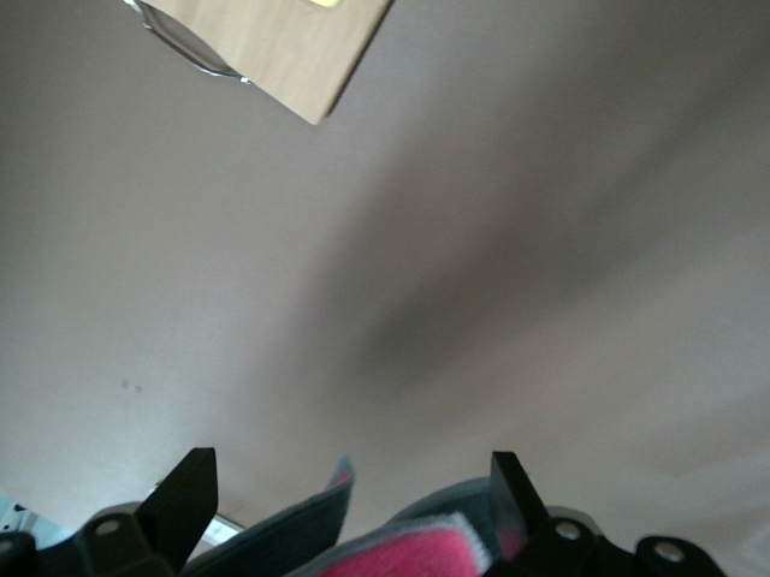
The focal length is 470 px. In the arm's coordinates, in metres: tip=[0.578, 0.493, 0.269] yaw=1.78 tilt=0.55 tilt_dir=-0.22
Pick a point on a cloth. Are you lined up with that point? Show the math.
Cloth: at (420, 546)
Going straight down, the gripper lands at: (451, 180)
Gap right in the image: about 0.025 m, after correcting for the viewing angle (in raw pixels, the point is left of the landing spot)
Gap up in the image: about -0.025 m
Image right, in the arm's axes = (cos(yaw), sin(yaw)) = (cos(1.78), sin(1.78)) = (-0.208, 0.978)
Image up, in the arm's axes = (-sin(yaw), cos(yaw)) = (-0.978, -0.208)
Move = gap right * image right + gap up * image up = 0.025 * (-0.208, 0.978) + (-0.025) * (-0.978, -0.208) = (0.019, 0.030) m
Target = tip + move = (0.578, 0.493) + (0.019, 0.030) = (0.597, 0.523) m
Distance to move = sqrt(0.019^2 + 0.030^2) = 0.036 m
Lined up (within 0.02 m)? 0.036 >= 0.02, so no
